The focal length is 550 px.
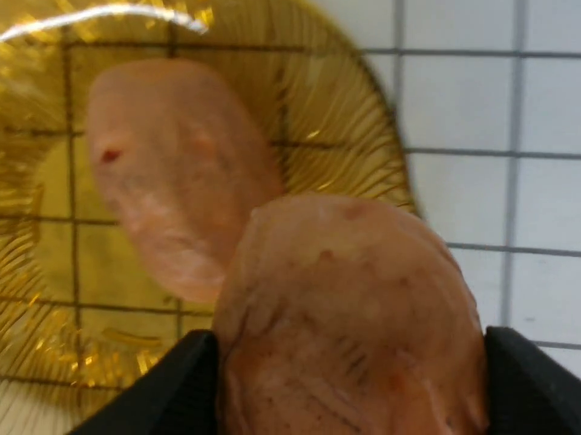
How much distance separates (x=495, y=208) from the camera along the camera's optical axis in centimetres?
21.9

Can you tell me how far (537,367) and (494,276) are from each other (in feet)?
0.451

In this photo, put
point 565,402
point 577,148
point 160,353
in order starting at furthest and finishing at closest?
point 160,353, point 577,148, point 565,402

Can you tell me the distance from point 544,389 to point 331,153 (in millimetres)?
153

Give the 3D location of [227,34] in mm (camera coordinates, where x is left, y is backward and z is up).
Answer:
(25, -227, 74)

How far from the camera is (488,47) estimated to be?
0.700ft

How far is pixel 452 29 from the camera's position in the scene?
215 mm

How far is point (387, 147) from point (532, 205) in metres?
0.063

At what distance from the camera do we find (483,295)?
0.224 metres

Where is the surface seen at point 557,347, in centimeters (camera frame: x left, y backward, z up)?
(-11.1, -22.1, -5.4)

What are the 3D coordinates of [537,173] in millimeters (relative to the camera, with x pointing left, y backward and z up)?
(-99, -215, 18)

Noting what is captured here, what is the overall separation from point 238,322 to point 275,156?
136mm

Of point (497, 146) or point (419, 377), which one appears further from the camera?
point (497, 146)

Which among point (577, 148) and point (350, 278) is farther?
point (577, 148)

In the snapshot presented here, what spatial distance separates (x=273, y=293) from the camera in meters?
0.100

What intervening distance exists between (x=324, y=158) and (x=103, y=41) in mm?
103

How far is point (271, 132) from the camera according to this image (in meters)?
0.230

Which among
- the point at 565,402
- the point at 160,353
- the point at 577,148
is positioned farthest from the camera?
the point at 160,353

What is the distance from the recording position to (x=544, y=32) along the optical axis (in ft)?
0.686

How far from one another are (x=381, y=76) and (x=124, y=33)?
0.351 ft

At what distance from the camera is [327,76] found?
0.716ft

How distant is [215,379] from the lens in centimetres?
11.0

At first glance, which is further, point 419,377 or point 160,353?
point 160,353
